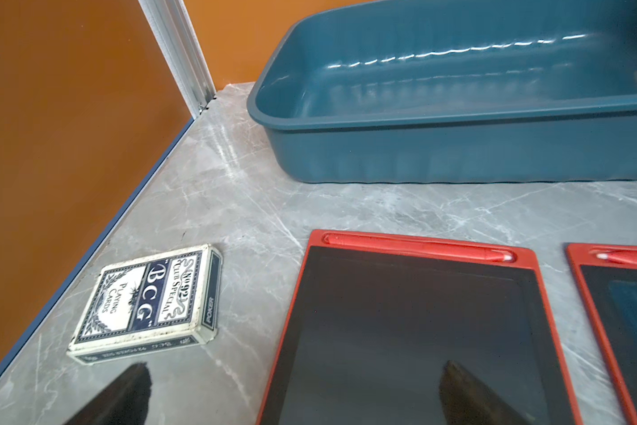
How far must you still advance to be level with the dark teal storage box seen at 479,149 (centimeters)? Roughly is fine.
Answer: ~13 cm
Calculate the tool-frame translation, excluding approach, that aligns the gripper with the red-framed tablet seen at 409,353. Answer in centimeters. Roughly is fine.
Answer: Right by 6 cm, down by 5 cm
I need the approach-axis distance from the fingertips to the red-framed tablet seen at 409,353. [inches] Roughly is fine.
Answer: ~2 in
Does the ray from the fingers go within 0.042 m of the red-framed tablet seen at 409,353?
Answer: No
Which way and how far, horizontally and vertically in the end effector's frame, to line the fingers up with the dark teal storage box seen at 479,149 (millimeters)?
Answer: Right by 122 mm, up by 31 mm
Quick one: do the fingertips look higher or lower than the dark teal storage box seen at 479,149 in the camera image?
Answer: Lower
